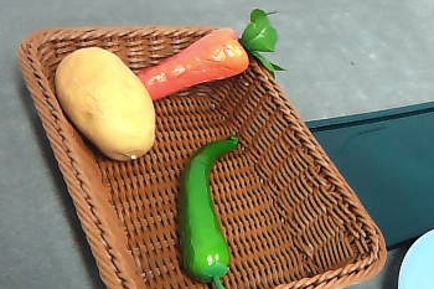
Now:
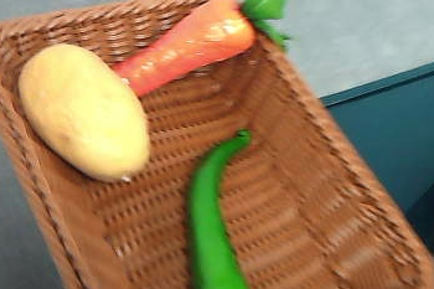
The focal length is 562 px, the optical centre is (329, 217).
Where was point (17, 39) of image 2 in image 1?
[57, 43]
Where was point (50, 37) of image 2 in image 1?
[82, 46]
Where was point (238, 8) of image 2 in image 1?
[238, 38]
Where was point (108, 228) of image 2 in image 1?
[113, 196]
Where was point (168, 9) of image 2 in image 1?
[180, 36]
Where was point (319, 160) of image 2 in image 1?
[294, 158]
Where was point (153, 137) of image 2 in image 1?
[157, 134]
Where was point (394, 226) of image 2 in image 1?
[353, 207]
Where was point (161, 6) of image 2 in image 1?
[175, 34]
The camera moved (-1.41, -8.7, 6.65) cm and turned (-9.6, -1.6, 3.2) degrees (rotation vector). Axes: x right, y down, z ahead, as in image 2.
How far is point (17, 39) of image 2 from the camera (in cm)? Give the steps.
In image 1: (57, 43)
Lens distortion: small
With the camera's turn undone = (57, 43) rotated by (9.6, 1.6, -3.2) degrees = (46, -47)
Disparity in y = -47 - 39 = -86 px
Pixels from centre = -47 - 217 = -264 px
Depth = (focal length · move down - pixels from centre · move ahead) / disparity = (562 · (-8.7) - (-264) · 6.65) / (-86) = (-4889.4 - (-1755.6)) / (-86) = -3133.8 / (-86) = 36.4 cm
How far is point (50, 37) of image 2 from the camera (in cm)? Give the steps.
In image 1: (82, 46)
Lens distortion: small
With the camera's turn undone = (82, 46) rotated by (9.6, 1.6, -3.2) degrees = (73, -46)
Disparity in y = -46 - 37 = -83 px
Pixels from centre = -46 - 217 = -263 px
Depth = (focal length · move down - pixels from centre · move ahead) / disparity = (562 · (-8.7) - (-263) · 6.65) / (-83) = (-4889.4 - (-1748.95)) / (-83) = -3140.45 / (-83) = 37.8 cm
